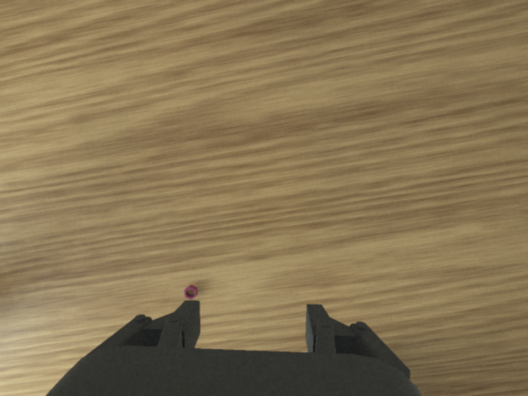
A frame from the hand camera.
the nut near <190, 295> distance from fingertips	112mm
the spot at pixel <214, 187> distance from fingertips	113mm
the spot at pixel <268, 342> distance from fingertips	120mm
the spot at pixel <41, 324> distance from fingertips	221mm
